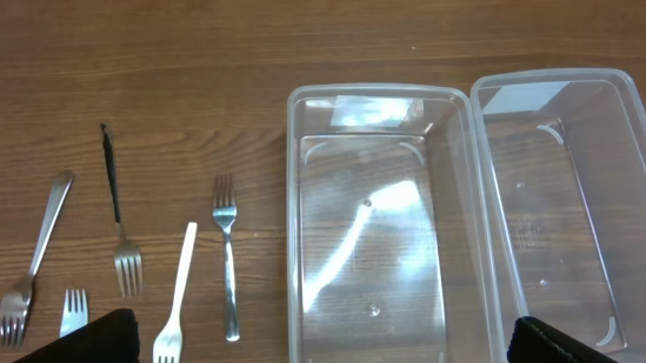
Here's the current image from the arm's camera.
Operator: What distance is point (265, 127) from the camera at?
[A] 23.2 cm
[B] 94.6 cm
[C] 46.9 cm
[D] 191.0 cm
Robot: C
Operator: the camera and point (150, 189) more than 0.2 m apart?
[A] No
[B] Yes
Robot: B
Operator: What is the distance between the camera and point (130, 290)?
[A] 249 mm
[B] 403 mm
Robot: B
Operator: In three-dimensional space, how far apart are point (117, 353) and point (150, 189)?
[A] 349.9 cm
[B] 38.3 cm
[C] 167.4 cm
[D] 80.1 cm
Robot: B
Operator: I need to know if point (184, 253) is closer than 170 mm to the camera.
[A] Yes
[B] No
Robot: B
